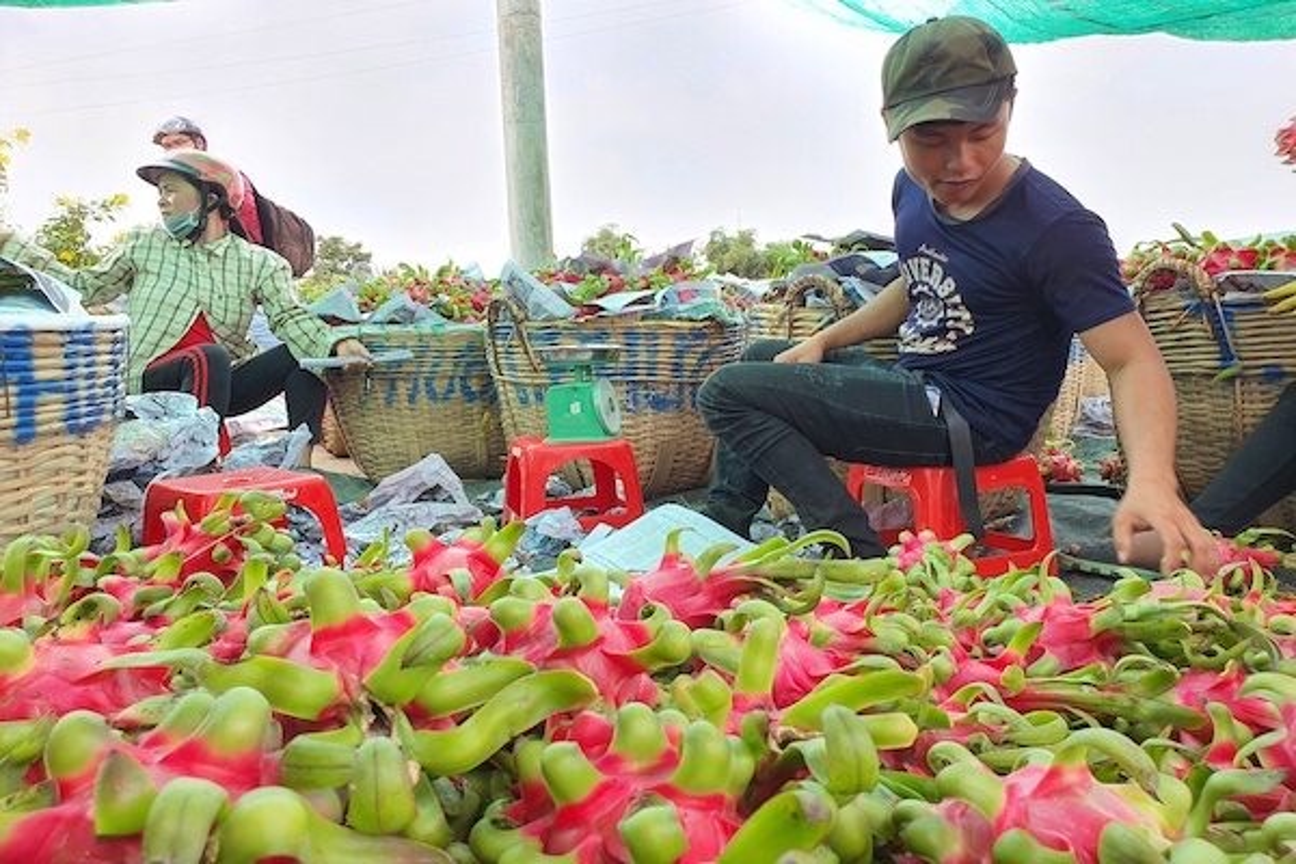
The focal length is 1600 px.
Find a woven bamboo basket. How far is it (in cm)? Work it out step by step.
Pixel: (633, 381)
Edge pixels: (489, 346), (696, 407)
Size in pixels = √((696 − 489)² + (407 − 346)²) = 216 px
Actual size ≈ 54.4 cm
Distance = focal length × actual size / size in pixels = 1600 × 54.4 / 216 = 403.0 cm
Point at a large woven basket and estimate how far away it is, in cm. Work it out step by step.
Pixel: (1217, 368)
Edge pixels: (1186, 262), (1258, 523)
Size in pixels = √((1258 − 1186)² + (523 − 262)²) = 271 px
Actual size ≈ 60.3 cm
Distance = focal length × actual size / size in pixels = 1600 × 60.3 / 271 = 356.0 cm
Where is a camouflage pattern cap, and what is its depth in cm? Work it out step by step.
Pixel: (945, 74)
Edge pixels: (882, 98), (1007, 50)
Size in pixels = √((1007 − 882)² + (98 − 50)²) = 134 px
Actual size ≈ 23.2 cm
Distance = focal length × actual size / size in pixels = 1600 × 23.2 / 134 = 277.0 cm
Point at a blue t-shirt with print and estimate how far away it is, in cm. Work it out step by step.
Pixel: (1003, 299)
Edge pixels: (983, 435), (1022, 163)
Size in pixels = √((1022 − 983)² + (435 − 163)²) = 275 px
Actual size ≈ 51.7 cm
Distance = focal length × actual size / size in pixels = 1600 × 51.7 / 275 = 300.8 cm
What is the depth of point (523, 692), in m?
1.408
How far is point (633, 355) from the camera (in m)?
3.940
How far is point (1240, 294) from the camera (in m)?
3.440
